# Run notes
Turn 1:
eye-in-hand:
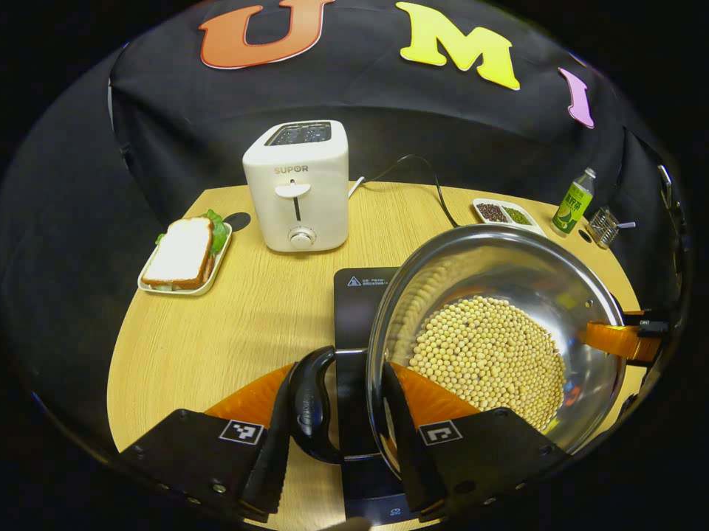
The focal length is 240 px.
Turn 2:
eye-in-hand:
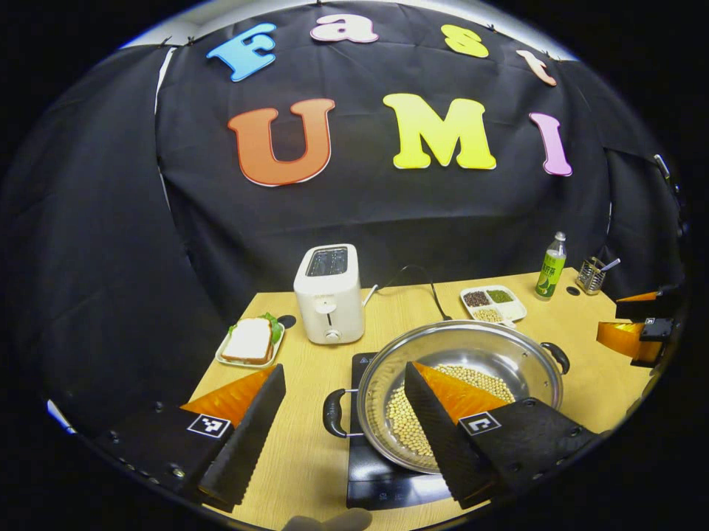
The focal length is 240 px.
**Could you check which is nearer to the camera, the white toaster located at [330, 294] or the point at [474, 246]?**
It looks like the white toaster located at [330, 294] is nearer.

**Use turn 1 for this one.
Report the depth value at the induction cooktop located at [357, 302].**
Somewhere near 21.3 cm.

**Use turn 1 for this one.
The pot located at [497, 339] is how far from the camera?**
The camera is 17.9 cm from the pot located at [497, 339].

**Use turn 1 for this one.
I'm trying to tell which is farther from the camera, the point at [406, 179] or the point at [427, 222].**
The point at [406, 179] is further.

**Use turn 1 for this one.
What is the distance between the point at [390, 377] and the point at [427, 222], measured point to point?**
I'd say 33.1 cm.

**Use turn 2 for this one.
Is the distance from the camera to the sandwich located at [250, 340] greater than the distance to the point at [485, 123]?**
no

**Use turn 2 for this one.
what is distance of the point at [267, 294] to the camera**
Roughly 64.8 cm from the viewpoint.

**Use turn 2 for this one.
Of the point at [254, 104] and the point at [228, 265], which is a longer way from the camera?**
The point at [228, 265] lies farther out.

